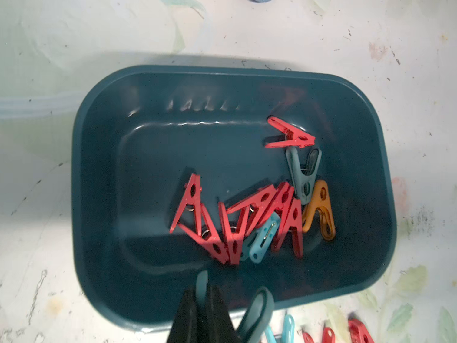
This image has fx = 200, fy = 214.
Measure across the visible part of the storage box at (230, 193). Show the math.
Physical size ≈ 24.3 cm
Opposite edges: (72, 203), (391, 183)
Size in the image = √((391 − 72)² + (203 − 183)²) = 320 px
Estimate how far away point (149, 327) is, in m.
0.127
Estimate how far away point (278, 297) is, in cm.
15.2
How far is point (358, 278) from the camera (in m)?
0.166
